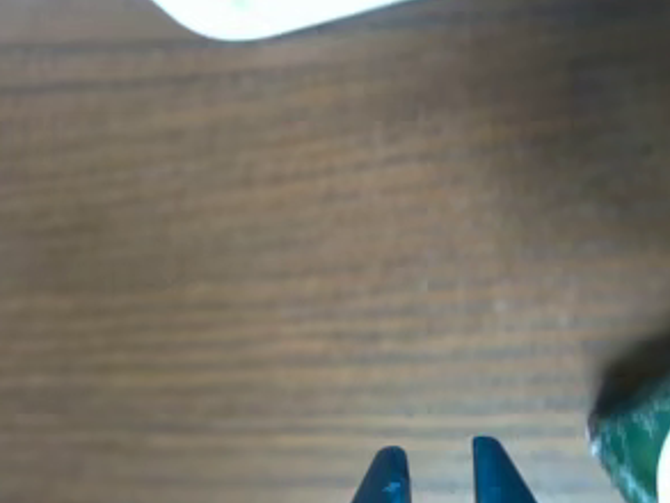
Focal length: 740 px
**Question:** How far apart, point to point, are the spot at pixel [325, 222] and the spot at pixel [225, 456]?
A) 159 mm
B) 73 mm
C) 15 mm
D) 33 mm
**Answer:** B

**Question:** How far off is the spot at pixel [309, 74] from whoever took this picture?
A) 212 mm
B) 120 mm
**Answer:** A

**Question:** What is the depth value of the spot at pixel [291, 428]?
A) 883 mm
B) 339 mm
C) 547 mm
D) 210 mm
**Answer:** D

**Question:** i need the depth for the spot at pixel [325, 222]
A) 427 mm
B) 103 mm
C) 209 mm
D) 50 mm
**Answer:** C

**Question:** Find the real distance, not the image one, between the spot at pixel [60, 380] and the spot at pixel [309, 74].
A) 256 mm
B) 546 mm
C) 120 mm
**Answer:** C

